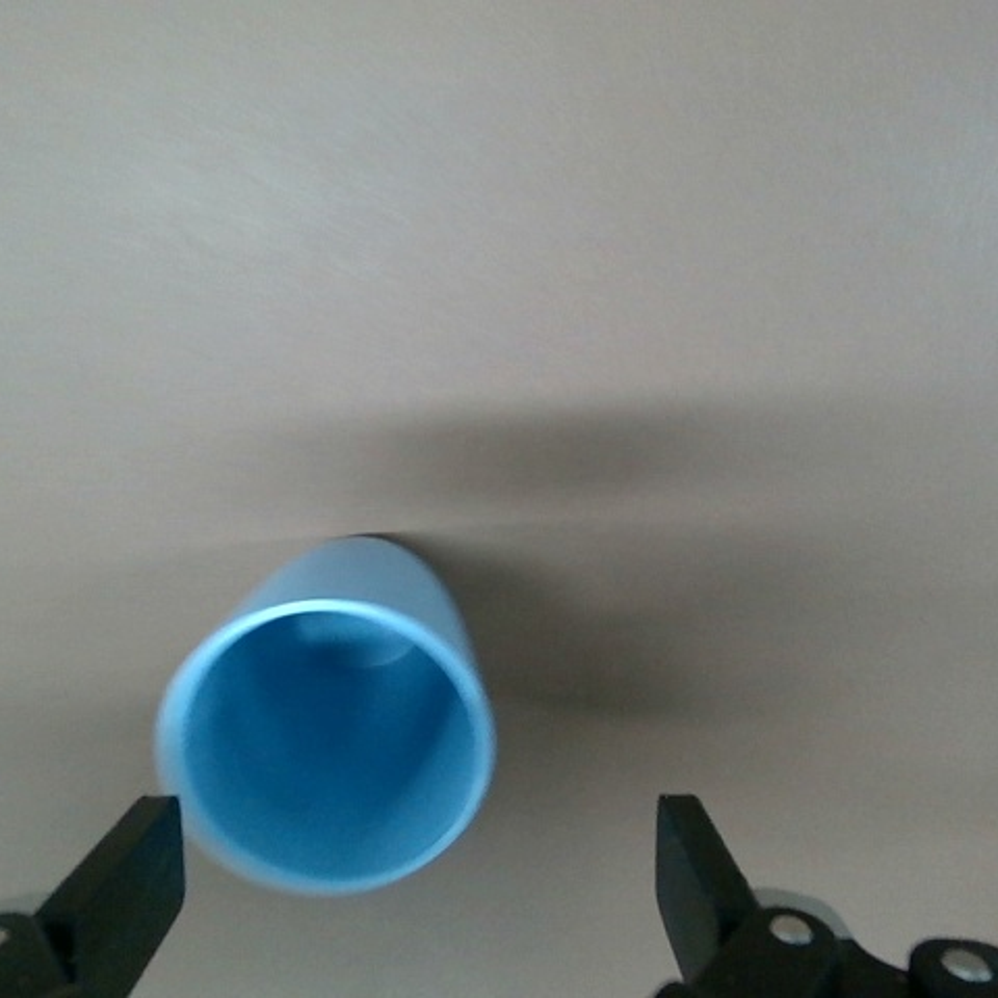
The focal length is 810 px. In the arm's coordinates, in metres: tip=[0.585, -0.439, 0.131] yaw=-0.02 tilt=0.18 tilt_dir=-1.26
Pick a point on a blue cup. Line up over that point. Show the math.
Blue cup: at (325, 728)
Where the gripper would land: (421, 591)
Offset right in the picture ≈ -0.031 m
Offset up in the picture ≈ -0.031 m
Picture right, in the arm's axes = (cos(yaw), sin(yaw)) = (cos(-0.02), sin(-0.02)) = (1.000, -0.020)
Picture up, in the arm's axes = (-sin(yaw), cos(yaw)) = (0.020, 1.000)
Move = offset right * picture right + offset up * picture up = -0.031 * (1.000, -0.020) + (-0.031) * (0.020, 1.000) = (-0.032, -0.030) m
Target = tip + move = (0.585, -0.439) + (-0.032, -0.030) = (0.553, -0.469) m
Distance to move = sqrt((-0.032)^2 + (-0.030)^2) = 0.044 m
Lined up before the move (within 0.02 m)? 0.044 >= 0.02, so no
